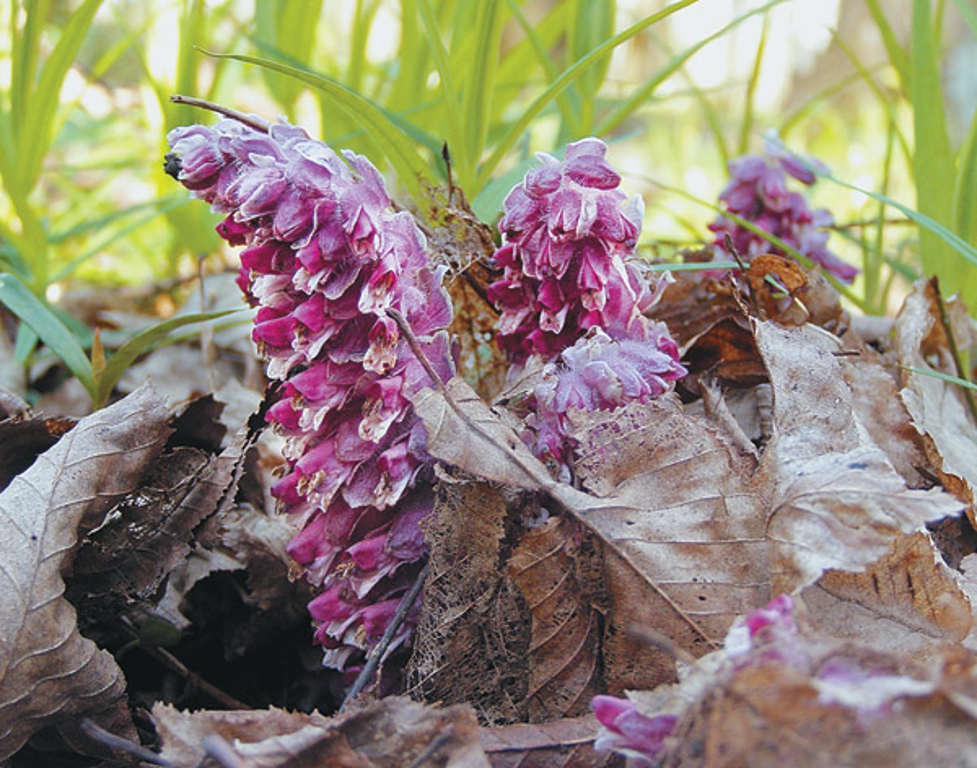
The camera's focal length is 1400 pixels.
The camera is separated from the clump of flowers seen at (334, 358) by 28 centimetres.
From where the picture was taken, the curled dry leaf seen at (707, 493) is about 27 centimetres away.
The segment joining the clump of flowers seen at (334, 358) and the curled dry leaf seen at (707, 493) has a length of 8 centimetres.
